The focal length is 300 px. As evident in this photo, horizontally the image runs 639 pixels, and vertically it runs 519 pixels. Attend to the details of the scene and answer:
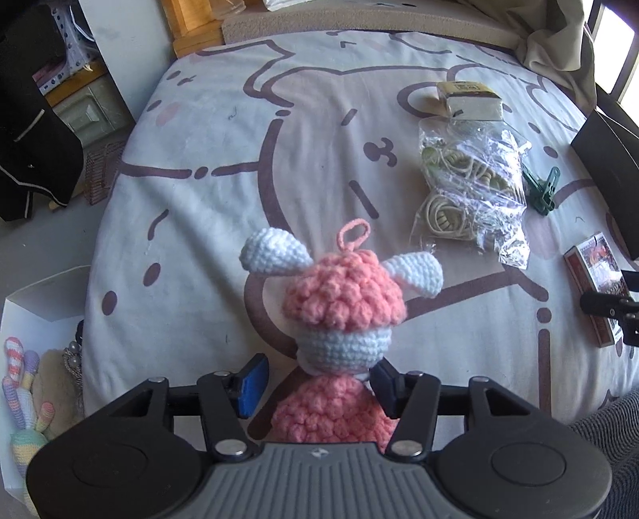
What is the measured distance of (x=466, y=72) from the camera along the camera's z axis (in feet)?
0.96

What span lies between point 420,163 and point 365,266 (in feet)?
0.43

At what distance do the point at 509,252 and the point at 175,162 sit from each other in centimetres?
28.8

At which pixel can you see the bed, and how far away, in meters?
[199, 180], 0.222 meters

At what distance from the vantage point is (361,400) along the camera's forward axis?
0.396ft

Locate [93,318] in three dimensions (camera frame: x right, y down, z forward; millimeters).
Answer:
(-177, 22, 186)

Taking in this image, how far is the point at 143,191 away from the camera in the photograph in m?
0.23

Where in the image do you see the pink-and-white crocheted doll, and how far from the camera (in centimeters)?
(339, 315), 11.3 centimeters

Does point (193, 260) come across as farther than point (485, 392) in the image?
Yes

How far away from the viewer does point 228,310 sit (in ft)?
0.59

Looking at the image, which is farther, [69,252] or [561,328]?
[69,252]

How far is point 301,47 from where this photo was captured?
1.023 ft

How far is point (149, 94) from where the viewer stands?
0.40 metres

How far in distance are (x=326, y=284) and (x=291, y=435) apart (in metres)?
0.07

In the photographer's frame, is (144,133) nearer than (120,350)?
No

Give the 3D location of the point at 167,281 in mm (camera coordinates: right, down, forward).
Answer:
(-106, -6, 191)

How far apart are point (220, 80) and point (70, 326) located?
1.424ft

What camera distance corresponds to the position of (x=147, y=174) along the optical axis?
0.23m

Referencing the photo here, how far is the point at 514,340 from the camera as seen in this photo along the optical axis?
16.7 cm
